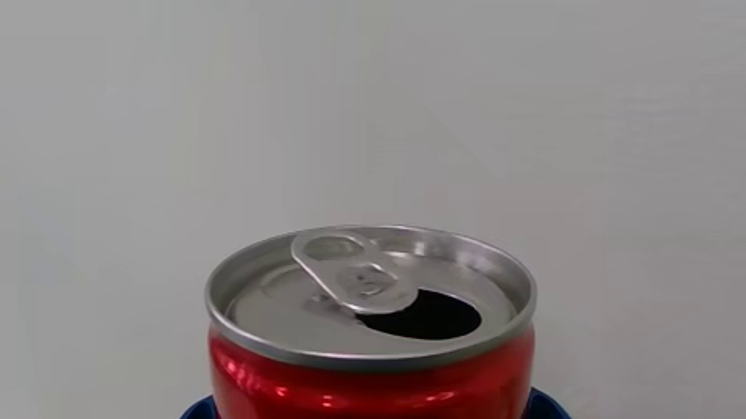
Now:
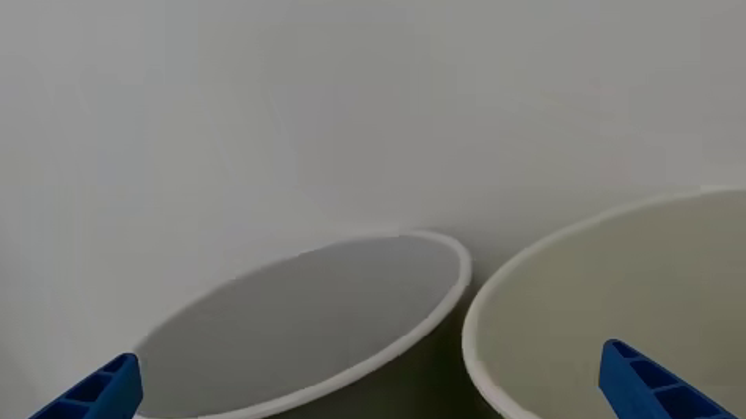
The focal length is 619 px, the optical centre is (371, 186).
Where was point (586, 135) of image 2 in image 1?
out of view
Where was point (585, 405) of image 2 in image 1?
out of view
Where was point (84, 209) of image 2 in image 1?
out of view
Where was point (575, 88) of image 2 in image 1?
out of view
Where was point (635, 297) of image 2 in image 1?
out of view
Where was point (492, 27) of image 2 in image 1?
out of view
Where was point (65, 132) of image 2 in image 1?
out of view
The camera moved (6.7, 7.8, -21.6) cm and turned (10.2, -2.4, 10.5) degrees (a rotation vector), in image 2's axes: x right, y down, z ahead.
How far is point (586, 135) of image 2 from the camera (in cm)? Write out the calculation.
Match in image 1: out of view, so can't triangulate
Estimated depth ≈ 32.4 cm
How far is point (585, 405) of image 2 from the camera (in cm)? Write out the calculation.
Match in image 1: out of view, so can't triangulate
Estimated depth ≈ 29.8 cm
